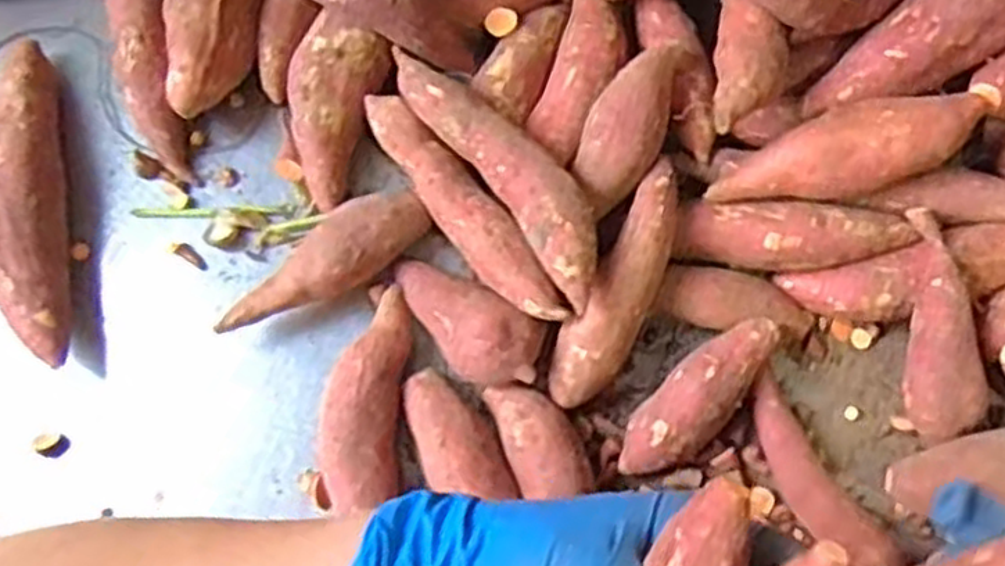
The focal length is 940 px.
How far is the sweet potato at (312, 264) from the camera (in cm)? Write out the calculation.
Edges: (215, 327), (430, 215)
True span ~ 13.1 cm
Span in the image = sqrt((430 - 215)**2 + (327 - 215)**2) = 242 px
Depth = focal length * true span / span in the image = 940 * 13.1 / 242 = 50.9 cm
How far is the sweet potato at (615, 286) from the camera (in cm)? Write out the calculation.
Edges: (677, 177), (553, 400)
True span ~ 13.2 cm
Span in the image = sqrt((677 - 553)**2 + (400 - 177)**2) = 255 px
Depth = focal length * true span / span in the image = 940 * 13.2 / 255 = 48.7 cm
